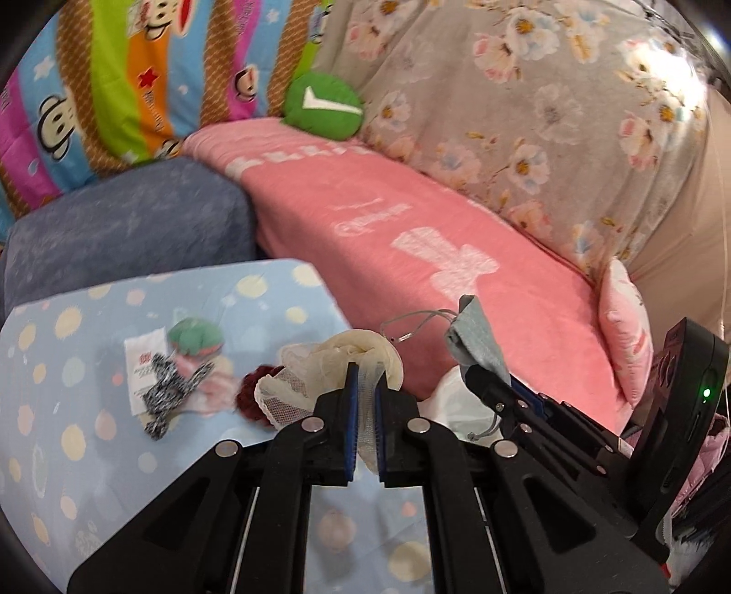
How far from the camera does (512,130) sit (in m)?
0.755

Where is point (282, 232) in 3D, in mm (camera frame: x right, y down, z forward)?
(-197, -152, 632)

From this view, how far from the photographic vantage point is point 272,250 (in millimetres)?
699

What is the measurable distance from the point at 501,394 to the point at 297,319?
0.329 m

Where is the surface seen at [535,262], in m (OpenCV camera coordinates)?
(0.539, -0.109, 0.778)

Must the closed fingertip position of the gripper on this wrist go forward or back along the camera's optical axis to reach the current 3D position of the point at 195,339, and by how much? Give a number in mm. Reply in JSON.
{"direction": "forward", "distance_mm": 159}

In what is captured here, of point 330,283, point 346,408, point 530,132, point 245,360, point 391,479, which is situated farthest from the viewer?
point 530,132

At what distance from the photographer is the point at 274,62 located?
74.4 cm

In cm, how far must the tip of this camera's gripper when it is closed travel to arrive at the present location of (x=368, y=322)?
44.3

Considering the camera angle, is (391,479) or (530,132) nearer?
(391,479)

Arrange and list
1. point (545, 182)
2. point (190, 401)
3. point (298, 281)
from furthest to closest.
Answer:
point (545, 182) → point (298, 281) → point (190, 401)

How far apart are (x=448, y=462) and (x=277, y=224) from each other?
25.66 inches

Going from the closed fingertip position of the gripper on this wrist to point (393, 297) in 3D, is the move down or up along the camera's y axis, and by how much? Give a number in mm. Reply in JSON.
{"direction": "up", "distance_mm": 34}

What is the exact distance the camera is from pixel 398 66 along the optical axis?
83.2cm

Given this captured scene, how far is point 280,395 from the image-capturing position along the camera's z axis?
142 mm

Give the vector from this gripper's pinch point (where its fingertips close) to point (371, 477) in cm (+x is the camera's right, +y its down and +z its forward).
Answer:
(0.6, 17.5, 14.8)

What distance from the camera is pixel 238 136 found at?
0.768 metres

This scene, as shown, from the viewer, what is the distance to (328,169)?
0.771 m

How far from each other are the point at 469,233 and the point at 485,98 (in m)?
0.528

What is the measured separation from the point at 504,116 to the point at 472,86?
0.157 metres

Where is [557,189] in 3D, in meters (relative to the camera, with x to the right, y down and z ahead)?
(0.668, -0.375, 0.765)

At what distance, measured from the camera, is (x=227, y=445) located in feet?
0.211

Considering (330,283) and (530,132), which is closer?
(330,283)

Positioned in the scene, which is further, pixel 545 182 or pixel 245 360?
pixel 545 182

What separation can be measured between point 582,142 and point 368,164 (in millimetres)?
772

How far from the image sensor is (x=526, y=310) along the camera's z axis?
0.576 m

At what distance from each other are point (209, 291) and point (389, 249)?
34.2 centimetres
